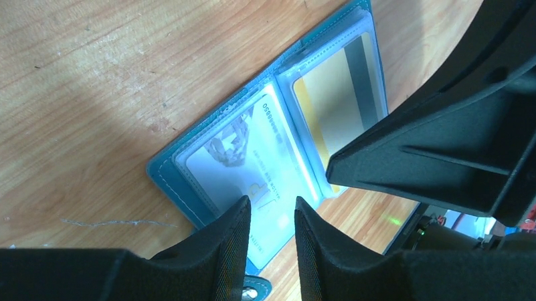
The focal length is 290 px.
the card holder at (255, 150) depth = 0.15 m.
